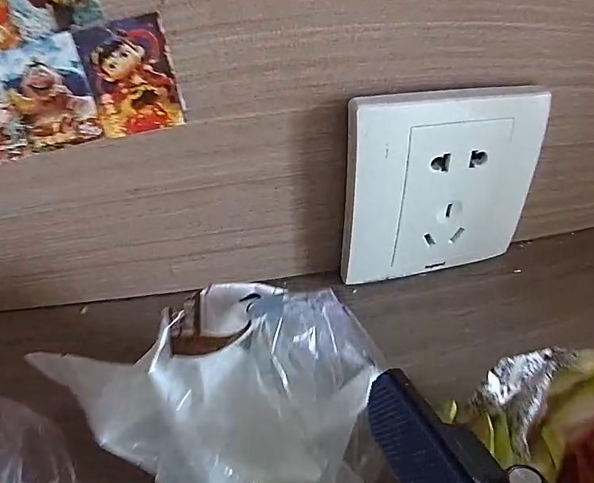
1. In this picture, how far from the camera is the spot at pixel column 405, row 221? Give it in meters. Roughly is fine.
0.19
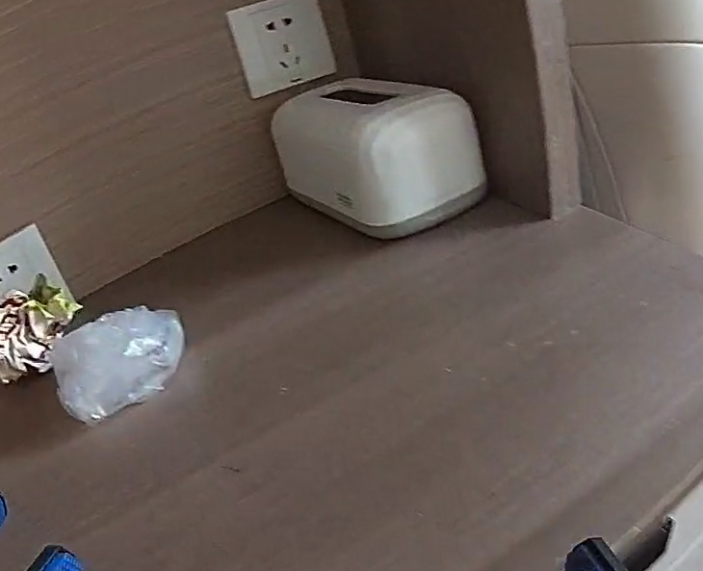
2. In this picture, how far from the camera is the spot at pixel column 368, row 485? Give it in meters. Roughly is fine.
0.25
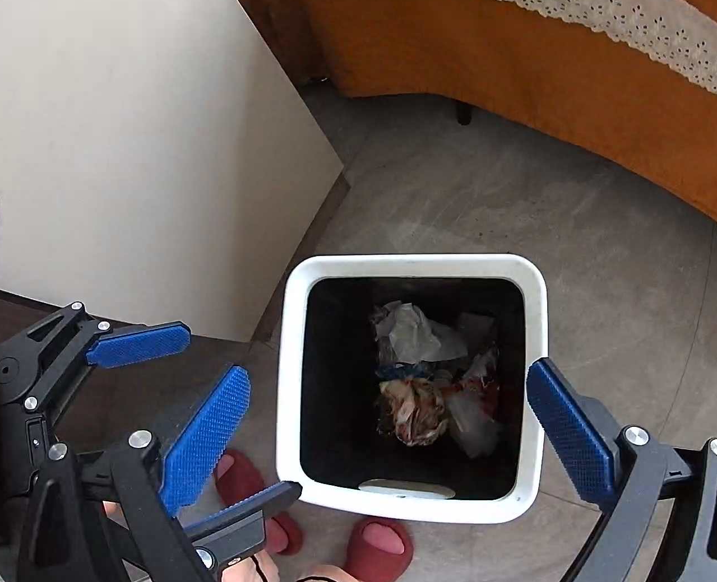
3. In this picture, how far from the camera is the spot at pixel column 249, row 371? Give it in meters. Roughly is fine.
0.61
